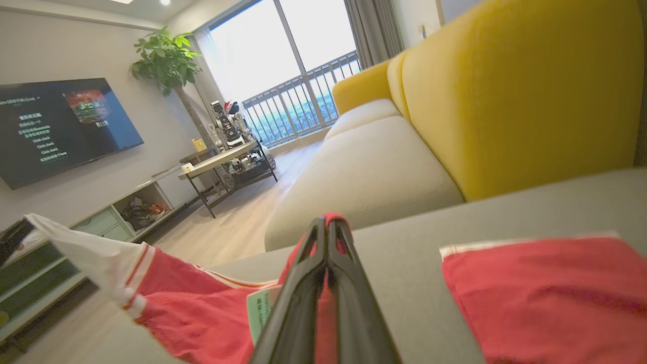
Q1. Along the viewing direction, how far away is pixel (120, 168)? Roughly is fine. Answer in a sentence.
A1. The camera sees pixel (120, 168) at a depth of 244cm.

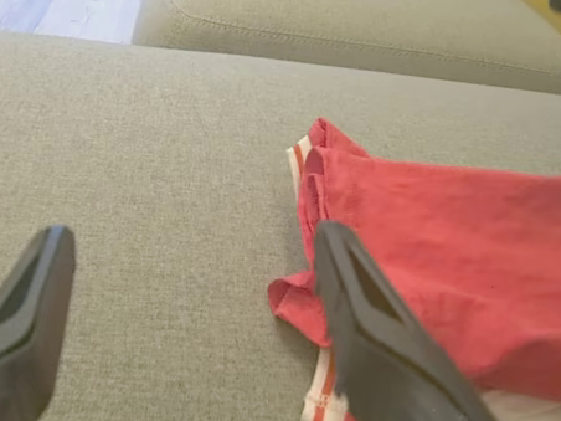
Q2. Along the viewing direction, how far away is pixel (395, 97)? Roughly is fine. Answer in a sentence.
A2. The camera sees pixel (395, 97) at a depth of 48cm.

